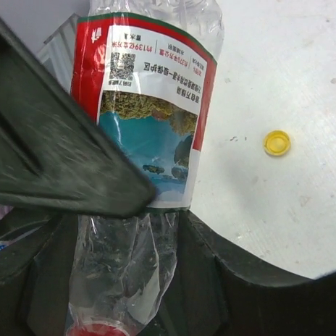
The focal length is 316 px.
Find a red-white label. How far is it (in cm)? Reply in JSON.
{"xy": [146, 101], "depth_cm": 11.2}
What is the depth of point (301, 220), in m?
0.36
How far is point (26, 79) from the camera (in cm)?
10.3
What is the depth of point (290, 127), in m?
0.38
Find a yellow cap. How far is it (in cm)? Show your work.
Location: (277, 143)
Edge pixels: (277, 130), (277, 156)
Apparent size = 156 - 130 = 26 px
True size ≈ 3.3 cm
Depth = focal length * true size / apparent size = 316 * 3.3 / 26 = 40.1 cm
